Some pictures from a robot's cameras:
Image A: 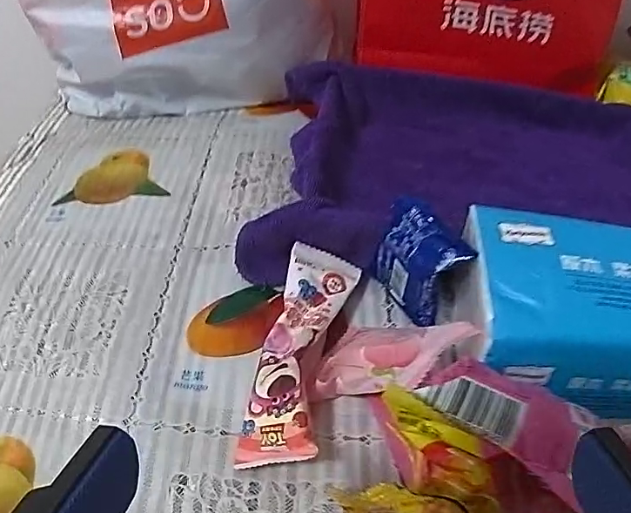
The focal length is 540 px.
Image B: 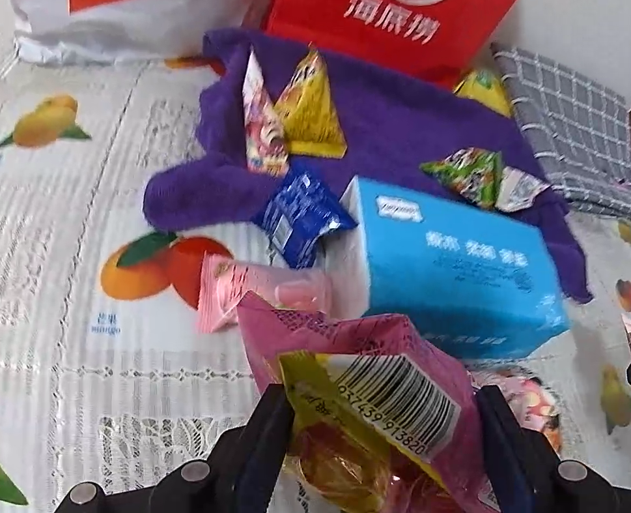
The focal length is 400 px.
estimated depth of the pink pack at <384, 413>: 3 inches
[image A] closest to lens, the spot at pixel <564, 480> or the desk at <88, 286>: The spot at pixel <564, 480>
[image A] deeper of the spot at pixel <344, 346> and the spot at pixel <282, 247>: The spot at pixel <282, 247>
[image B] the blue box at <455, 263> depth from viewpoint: 8 inches
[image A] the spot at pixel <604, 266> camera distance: 9 inches
